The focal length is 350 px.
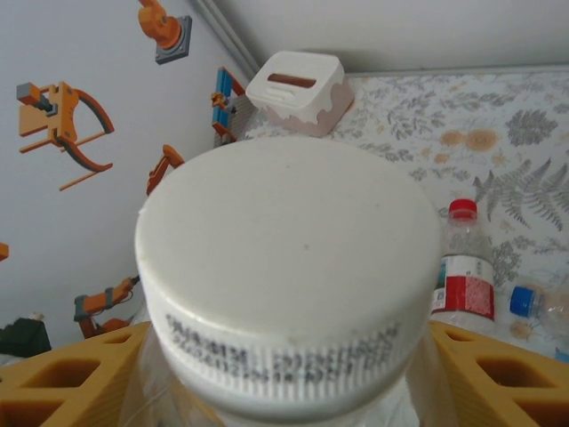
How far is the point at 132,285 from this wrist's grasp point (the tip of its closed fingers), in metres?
0.750

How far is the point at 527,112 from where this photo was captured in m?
0.487

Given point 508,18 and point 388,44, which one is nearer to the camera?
point 508,18

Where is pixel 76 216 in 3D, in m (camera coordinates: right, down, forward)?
(-0.386, 0.007, 0.641)

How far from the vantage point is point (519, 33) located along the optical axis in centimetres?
52.3

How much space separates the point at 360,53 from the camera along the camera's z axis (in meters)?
0.722

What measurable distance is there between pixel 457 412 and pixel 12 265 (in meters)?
0.712

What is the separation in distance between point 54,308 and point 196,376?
2.387 feet

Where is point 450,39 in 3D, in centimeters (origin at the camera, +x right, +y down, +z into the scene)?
(28.0, -29.4, 59.0)

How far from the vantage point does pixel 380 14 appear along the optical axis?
61.5cm

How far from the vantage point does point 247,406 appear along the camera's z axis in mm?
63

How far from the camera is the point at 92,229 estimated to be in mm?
669

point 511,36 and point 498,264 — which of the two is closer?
point 498,264

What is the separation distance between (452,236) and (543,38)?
34.5 cm

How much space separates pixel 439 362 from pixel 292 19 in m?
0.791

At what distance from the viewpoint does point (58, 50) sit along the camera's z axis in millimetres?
567

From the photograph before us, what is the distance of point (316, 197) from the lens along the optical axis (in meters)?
0.075

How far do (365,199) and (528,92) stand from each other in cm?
56.8

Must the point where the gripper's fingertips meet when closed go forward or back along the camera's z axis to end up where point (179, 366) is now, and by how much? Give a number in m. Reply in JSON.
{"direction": "back", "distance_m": 0.027}

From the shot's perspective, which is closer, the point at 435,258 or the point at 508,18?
the point at 435,258

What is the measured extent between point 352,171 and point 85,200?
687 millimetres

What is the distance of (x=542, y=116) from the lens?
47.4cm

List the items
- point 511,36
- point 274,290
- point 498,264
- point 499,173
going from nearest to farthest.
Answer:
point 274,290
point 498,264
point 499,173
point 511,36

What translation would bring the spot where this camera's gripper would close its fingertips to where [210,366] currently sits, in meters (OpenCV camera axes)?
(-0.014, -0.008, -0.033)

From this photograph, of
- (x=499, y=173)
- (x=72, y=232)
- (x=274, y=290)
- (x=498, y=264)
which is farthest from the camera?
(x=72, y=232)

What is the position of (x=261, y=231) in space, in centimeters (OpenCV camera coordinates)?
(-0.5, 0.4, 6.8)

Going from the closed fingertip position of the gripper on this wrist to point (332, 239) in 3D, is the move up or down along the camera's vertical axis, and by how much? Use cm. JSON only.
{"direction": "up", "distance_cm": 2.9}
